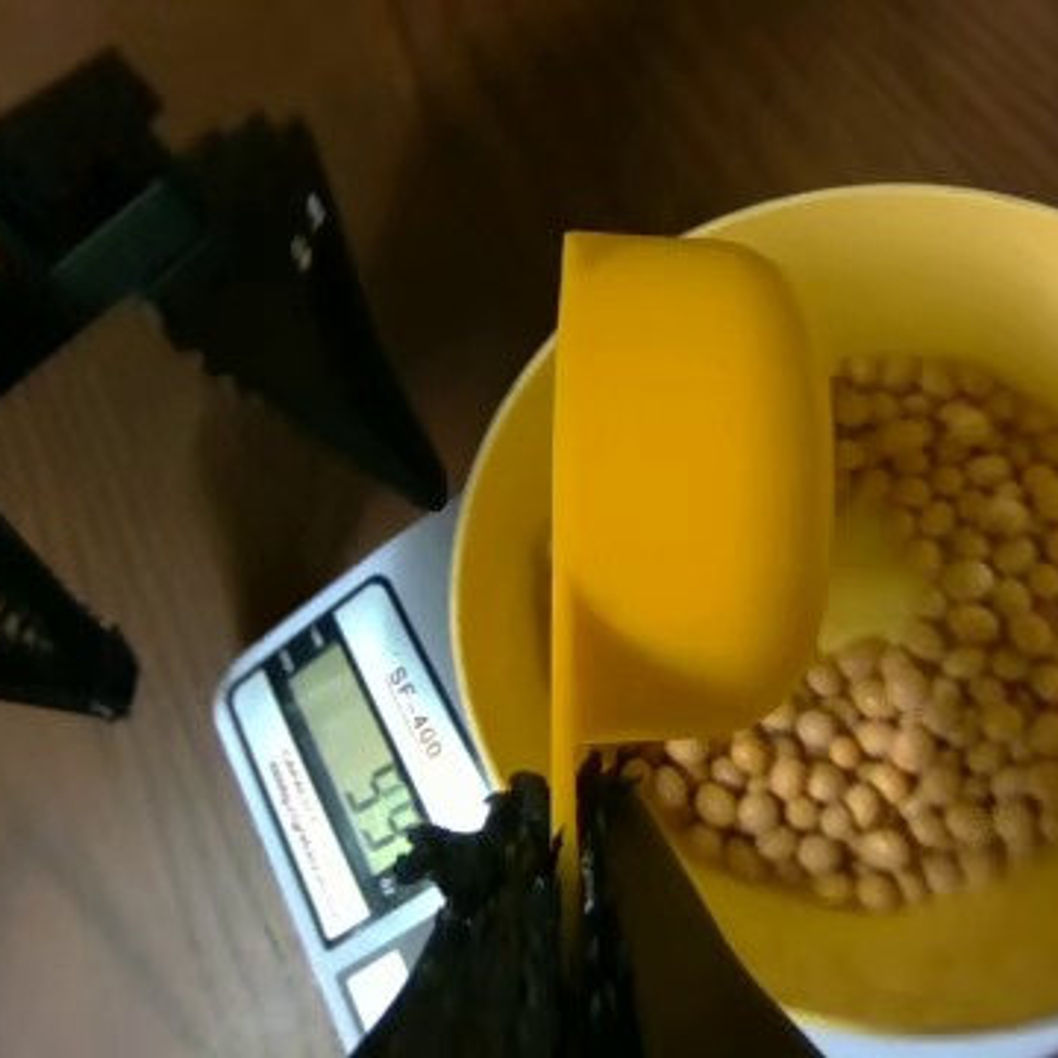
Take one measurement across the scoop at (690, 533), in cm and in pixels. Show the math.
True span: about 5.1 cm
Endpoints: (688, 734), (695, 238)
Span in pixels = sqrt((695 - 688)^2 + (734 - 238)^2) = 496 px
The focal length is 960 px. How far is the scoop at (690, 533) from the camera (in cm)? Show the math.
Distance = focal length * true span / span in pixels = 960 * 5.1 / 496 = 9.9 cm
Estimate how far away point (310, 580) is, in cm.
25.4
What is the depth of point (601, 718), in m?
0.094
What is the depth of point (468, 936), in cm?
6.9
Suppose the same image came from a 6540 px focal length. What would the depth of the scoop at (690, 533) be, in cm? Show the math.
Distance = focal length * true span / span in pixels = 6540 * 5.1 / 496 = 67.2 cm
